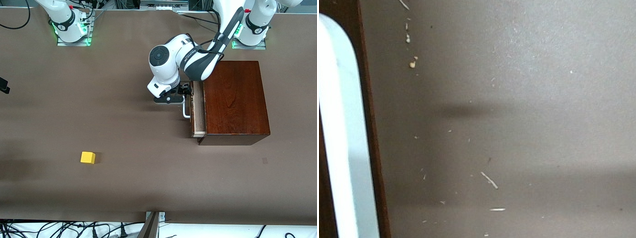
The camera sees the handle at (341, 164) at a depth of 4.7 inches.
Straight-line distance, the handle at (341, 164) to the surface at (620, 199): 7.4 inches.
A string stretched from the surface at (497, 68) to the surface at (553, 221) would measure 4.6 inches.
The surface at (497, 68) lies at roughly 10.0 inches from the camera.
